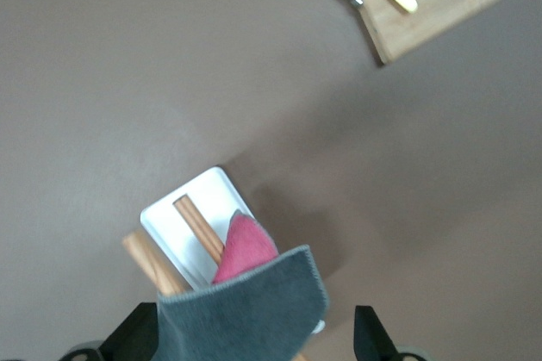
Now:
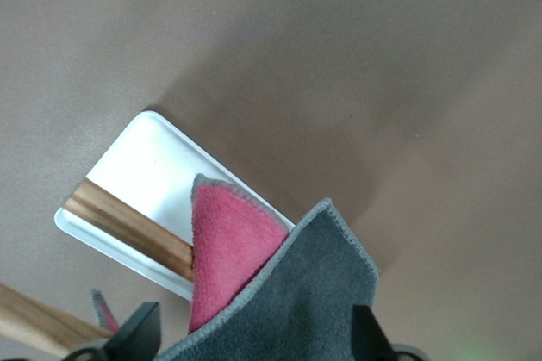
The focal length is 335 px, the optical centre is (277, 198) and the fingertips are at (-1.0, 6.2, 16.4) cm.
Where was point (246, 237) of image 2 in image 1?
[254, 248]
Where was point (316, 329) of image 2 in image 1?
[278, 318]
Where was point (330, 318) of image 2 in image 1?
[289, 316]
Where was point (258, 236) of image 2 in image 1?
[260, 250]
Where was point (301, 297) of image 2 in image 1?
[275, 296]
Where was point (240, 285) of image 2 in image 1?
[243, 269]
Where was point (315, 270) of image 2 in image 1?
[288, 285]
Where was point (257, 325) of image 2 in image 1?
[246, 294]
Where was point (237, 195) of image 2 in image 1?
[255, 225]
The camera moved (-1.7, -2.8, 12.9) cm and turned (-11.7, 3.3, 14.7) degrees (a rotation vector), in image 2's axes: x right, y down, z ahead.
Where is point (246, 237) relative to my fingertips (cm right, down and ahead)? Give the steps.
In image 1: (254, 248)
Lens distortion: small
With the camera's turn undone = (254, 248) rotated by (11.7, -3.3, -14.7) degrees = (240, 187)
Disparity in y = 187 - 237 = -50 px
Pixels from centre = 187 - 198 = -11 px
Depth = (focal length * move down - pixels from centre * move ahead) / disparity = (335 * (-2.8) - (-11) * 12.9) / (-50) = (-938 - (-141.9)) / (-50) = -796.1 / (-50) = 15.9 cm
Right of the camera = (x - centre x) * depth / focal length = (246 - 277) * 15.9 / 335 = -1.5 cm
Down from the camera = (y - centre y) * depth / focal length = (237 - 198) * 15.9 / 335 = 1.9 cm
From the fingertips = (right, down, depth) - fingertips = (-1.5, 1.9, 15.9) - (-1.0, 6.2, 16.4) = (-0.5, -4.3, -0.5) cm
Between the fingers? no
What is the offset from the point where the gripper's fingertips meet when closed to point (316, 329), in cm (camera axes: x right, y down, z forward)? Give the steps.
In image 1: (278, 318)
Lens distortion: small
With the camera's turn undone = (278, 318) rotated by (11.7, -3.3, -14.7) degrees = (280, 244)
Disparity in y = 244 - 329 = -85 px
Pixels from centre = 244 - 198 = 46 px
Depth = (focal length * move down - pixels from centre * move ahead) / disparity = (335 * (-2.8) - 46 * 12.9) / (-85) = (-938 - 593.4) / (-85) = -1531.4 / (-85) = 18.0 cm
Right of the camera = (x - centre x) * depth / focal length = (316 - 277) * 18.0 / 335 = 2.1 cm
Down from the camera = (y - centre y) * depth / focal length = (329 - 198) * 18.0 / 335 = 7.0 cm
From the fingertips = (right, down, depth) - fingertips = (2.1, 7.0, 18.0) - (-1.0, 6.2, 16.4) = (3.1, 0.8, 1.6) cm
Between the fingers? maybe
